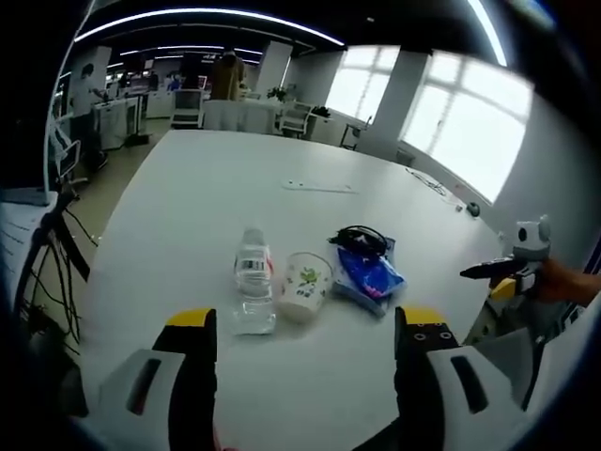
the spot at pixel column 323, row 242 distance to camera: 40.6 cm.
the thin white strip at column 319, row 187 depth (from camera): 61.9 cm.
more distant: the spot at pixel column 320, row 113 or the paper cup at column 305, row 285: The spot at pixel column 320, row 113.
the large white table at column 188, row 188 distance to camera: 41.5 cm.
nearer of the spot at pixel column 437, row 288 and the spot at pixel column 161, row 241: The spot at pixel column 161, row 241.
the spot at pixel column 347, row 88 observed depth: 344.3 cm.
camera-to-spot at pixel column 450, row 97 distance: 174.6 cm.
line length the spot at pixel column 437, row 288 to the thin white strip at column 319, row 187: 45.1 cm.
